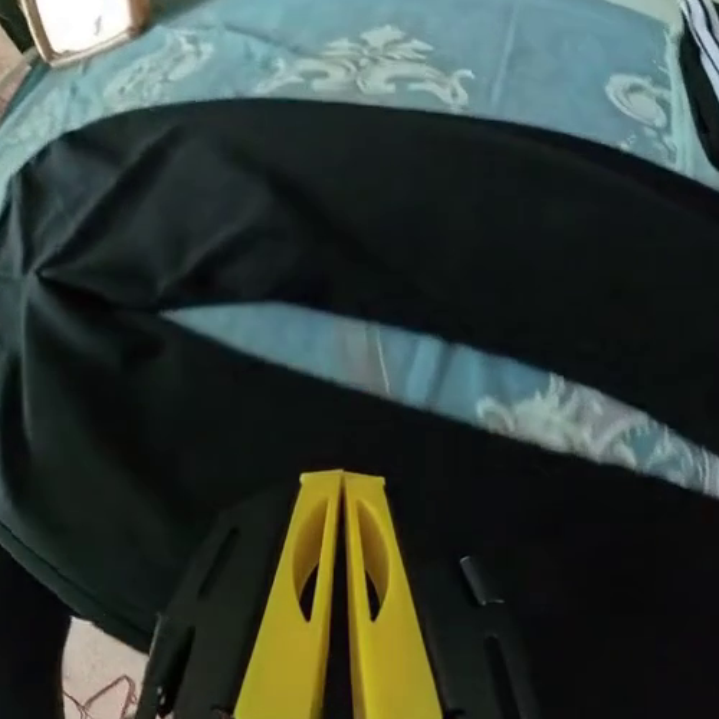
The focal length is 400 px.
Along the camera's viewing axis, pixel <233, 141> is 37.7 cm out.
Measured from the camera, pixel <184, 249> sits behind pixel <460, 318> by 7.0 cm.
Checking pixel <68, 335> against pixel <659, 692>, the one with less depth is pixel <659, 692>.
